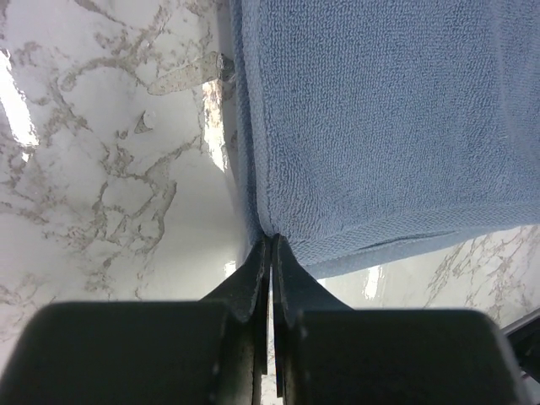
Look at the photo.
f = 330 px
Should the jaws be shifted right to match up with the blue towel near x=389, y=114?
[A] No [B] Yes
Answer:
B
how far ahead of the gripper tips is the blue towel near x=389, y=114 along its axis
[A] 5.1 cm [B] 16.9 cm [C] 30.8 cm [D] 9.3 cm
Answer:
A
